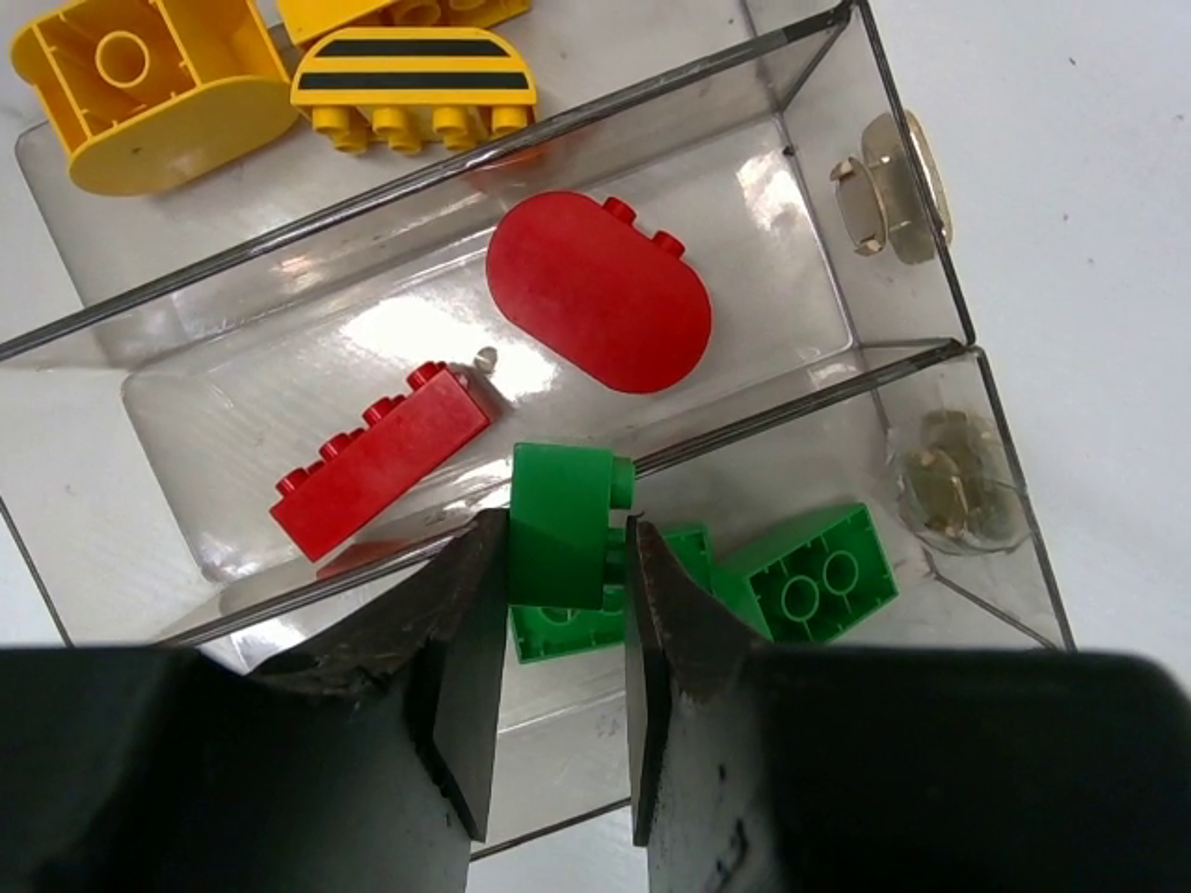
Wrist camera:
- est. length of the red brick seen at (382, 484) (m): 0.074
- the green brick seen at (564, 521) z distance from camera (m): 0.142
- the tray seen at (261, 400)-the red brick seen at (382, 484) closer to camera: red brick
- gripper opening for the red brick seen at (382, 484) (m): 0.020
